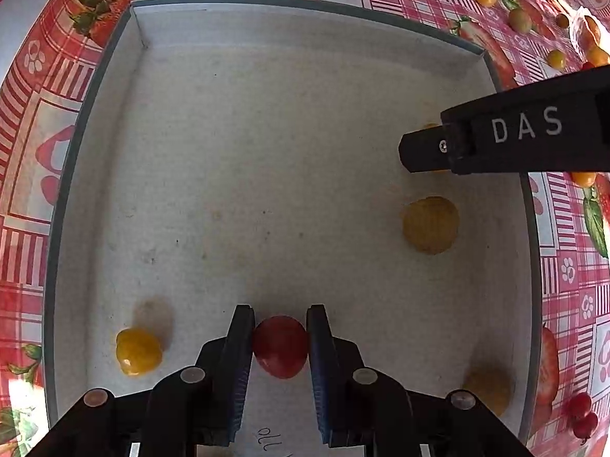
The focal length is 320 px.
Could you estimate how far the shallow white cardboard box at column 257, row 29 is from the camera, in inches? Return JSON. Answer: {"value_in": 5.9}
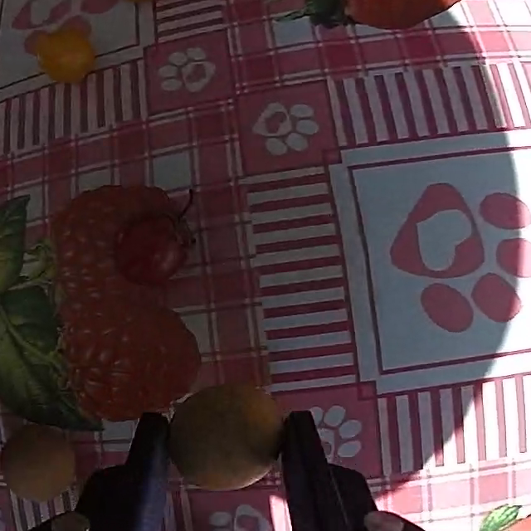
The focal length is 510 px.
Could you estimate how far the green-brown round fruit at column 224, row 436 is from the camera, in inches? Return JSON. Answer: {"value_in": 4.3}
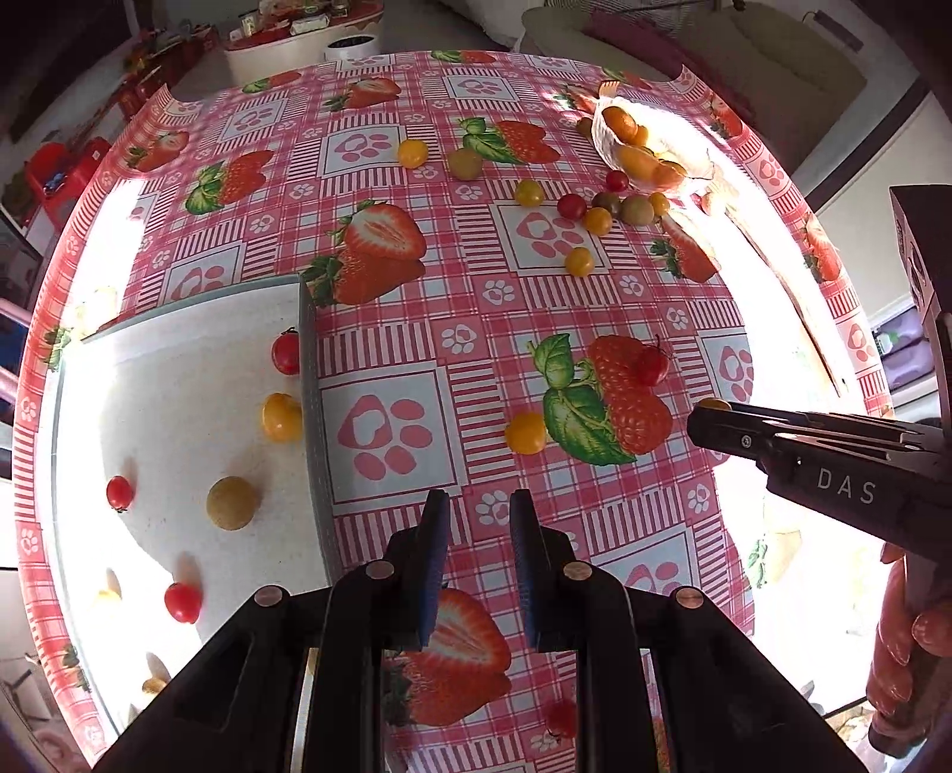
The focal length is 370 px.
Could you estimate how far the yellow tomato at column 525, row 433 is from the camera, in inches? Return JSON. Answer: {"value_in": 7.0}
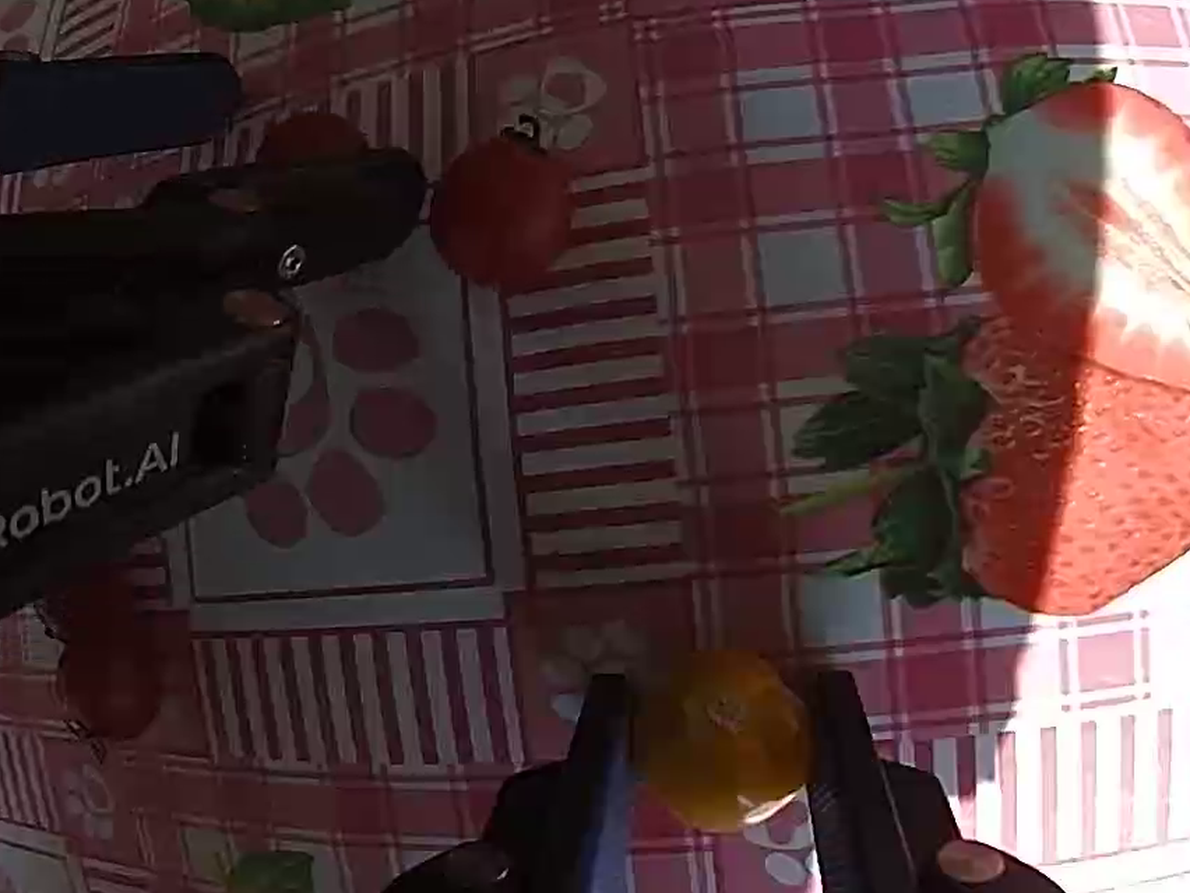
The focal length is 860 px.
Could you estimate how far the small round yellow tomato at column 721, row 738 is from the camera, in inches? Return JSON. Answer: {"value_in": 4.2}
